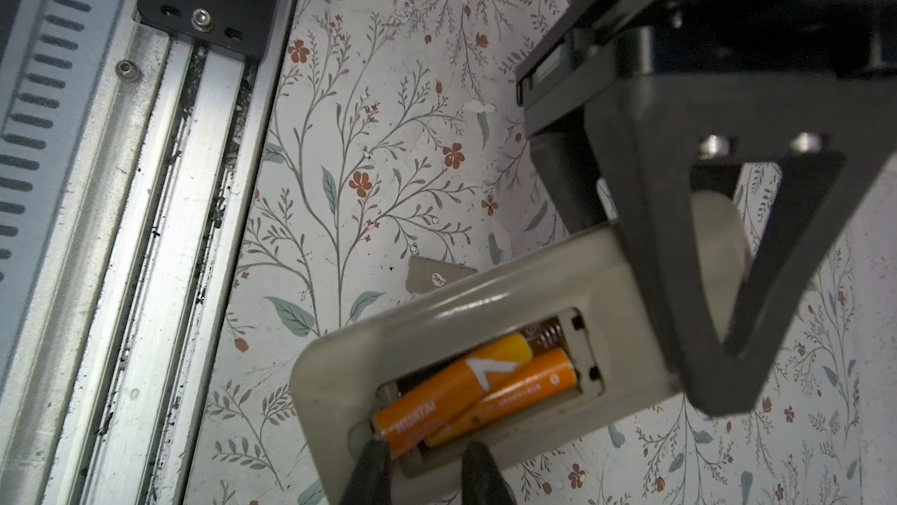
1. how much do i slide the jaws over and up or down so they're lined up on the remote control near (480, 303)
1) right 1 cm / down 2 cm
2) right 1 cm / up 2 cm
2)
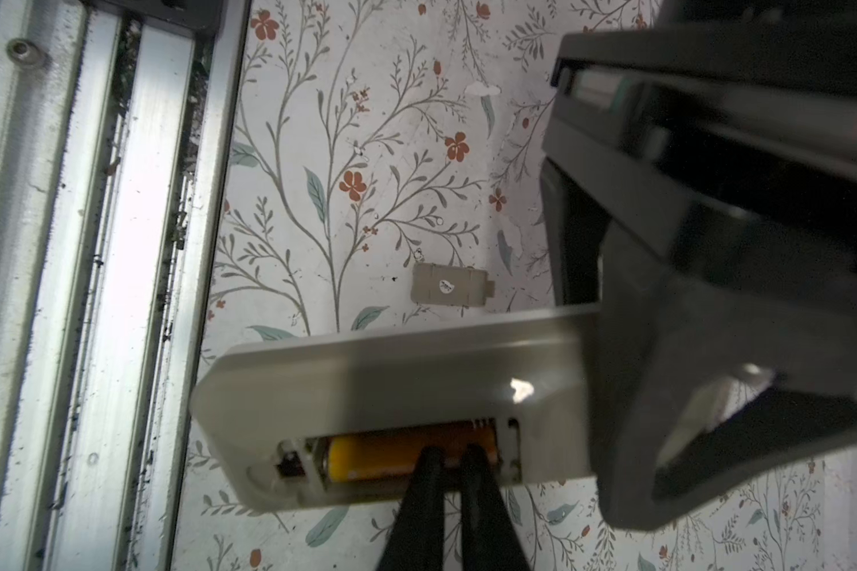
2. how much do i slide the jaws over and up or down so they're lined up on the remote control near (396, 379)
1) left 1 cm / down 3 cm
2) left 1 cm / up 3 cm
2)
